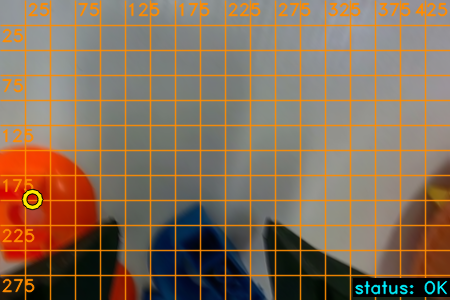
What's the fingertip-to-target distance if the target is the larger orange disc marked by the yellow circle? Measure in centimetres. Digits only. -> 6.2
